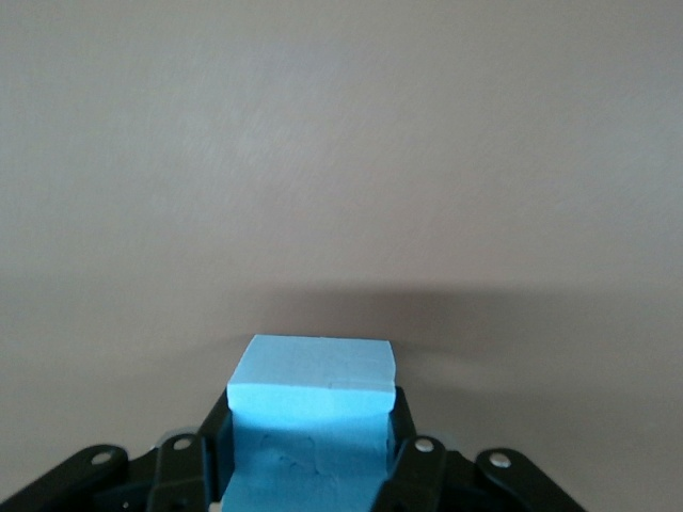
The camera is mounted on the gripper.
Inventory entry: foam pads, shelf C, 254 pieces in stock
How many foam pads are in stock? There are 254 pieces of foam pads in stock.
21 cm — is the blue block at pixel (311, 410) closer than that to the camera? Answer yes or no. yes
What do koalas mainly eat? Koalas mainly eat eucalyptus leaves.
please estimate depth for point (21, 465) Somewhere near 19.7 cm.
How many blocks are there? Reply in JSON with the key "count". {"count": 1}
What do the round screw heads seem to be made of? Shiny metal
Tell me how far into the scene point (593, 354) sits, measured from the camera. Point (593, 354) sits about 19.3 cm away.
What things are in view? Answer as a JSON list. ["light blue block", "black gripper fingers", "plain greyish surface"]
